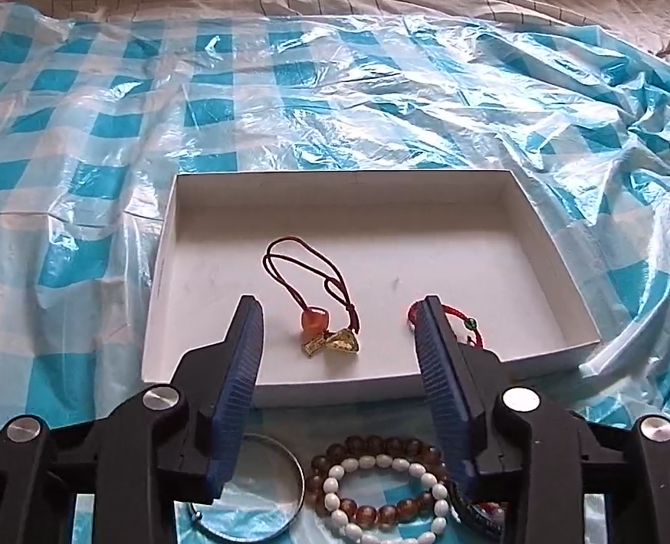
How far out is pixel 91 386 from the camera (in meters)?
0.270

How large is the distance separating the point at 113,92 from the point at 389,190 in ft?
1.272

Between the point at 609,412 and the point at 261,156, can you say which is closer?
the point at 609,412

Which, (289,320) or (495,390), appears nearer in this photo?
(495,390)

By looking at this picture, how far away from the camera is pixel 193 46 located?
2.064ft

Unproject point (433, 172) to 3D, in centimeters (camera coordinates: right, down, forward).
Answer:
(8.3, -8.2, 38.6)

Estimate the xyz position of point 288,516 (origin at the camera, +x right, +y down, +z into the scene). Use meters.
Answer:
(-0.024, 0.132, 0.228)

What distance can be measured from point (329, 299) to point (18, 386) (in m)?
0.227

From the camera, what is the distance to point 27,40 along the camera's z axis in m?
0.558

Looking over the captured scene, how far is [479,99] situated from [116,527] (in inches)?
23.22

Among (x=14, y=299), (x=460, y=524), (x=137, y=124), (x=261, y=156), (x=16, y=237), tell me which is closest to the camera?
(x=460, y=524)

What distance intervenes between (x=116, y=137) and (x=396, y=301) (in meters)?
0.347

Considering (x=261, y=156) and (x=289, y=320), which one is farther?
(x=261, y=156)

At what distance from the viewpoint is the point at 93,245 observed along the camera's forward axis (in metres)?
0.341

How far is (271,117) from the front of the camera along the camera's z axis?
1.609ft

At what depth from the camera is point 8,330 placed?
27.6cm

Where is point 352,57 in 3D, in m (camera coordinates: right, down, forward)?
(0.025, -0.302, 0.620)

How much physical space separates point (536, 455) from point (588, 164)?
46.3 cm

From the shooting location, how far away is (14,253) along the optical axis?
31.1 cm

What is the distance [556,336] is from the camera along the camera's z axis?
1.071 ft

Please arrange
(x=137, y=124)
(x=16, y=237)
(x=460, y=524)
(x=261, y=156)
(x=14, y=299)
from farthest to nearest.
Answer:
(x=137, y=124) > (x=261, y=156) > (x=16, y=237) > (x=14, y=299) > (x=460, y=524)

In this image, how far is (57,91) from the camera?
49.3 centimetres

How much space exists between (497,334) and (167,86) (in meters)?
0.484
